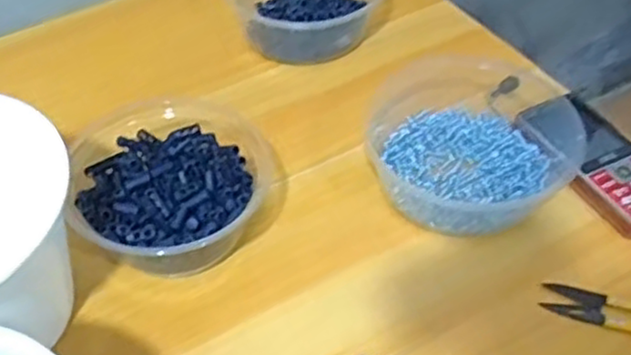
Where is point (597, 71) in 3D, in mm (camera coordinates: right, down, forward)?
(499, -186, 1335)

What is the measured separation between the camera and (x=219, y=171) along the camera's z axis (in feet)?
1.598

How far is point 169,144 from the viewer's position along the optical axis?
1.646 feet

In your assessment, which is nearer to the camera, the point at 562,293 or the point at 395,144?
the point at 562,293

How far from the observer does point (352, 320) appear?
1.495ft

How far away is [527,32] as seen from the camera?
1125 mm

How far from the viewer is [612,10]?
46.75 inches

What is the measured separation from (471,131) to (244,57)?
0.208 meters

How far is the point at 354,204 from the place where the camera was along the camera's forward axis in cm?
52.2

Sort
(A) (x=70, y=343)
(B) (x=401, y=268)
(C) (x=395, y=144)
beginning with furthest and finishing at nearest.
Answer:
1. (C) (x=395, y=144)
2. (B) (x=401, y=268)
3. (A) (x=70, y=343)

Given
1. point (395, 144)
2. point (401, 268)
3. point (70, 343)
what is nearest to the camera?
point (70, 343)

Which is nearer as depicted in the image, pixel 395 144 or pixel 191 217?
pixel 191 217

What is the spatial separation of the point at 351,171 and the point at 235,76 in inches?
5.78

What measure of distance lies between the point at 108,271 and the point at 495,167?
28.6cm

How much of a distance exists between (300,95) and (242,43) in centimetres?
8.0

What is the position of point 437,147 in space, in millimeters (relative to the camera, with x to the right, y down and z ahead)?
(91, -22, 550)

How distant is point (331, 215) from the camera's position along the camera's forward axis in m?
0.517

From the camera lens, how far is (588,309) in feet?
1.512

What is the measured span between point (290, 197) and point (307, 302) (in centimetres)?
9.5

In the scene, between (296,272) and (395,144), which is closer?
(296,272)

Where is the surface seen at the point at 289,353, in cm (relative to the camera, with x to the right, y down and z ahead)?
(-1.7, 11.0, 43.8)

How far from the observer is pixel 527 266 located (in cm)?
47.8

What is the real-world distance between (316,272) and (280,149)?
4.75 inches
